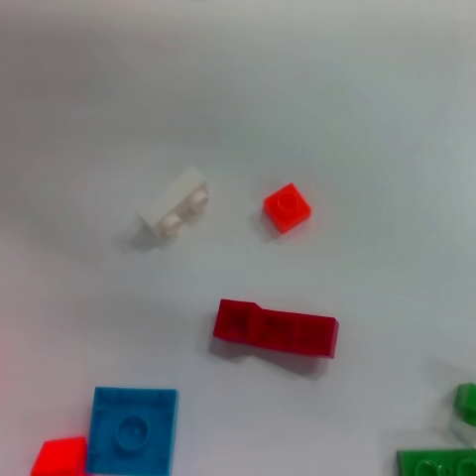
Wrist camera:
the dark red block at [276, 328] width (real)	16 mm
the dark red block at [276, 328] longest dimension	49 mm
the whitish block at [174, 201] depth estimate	256 mm
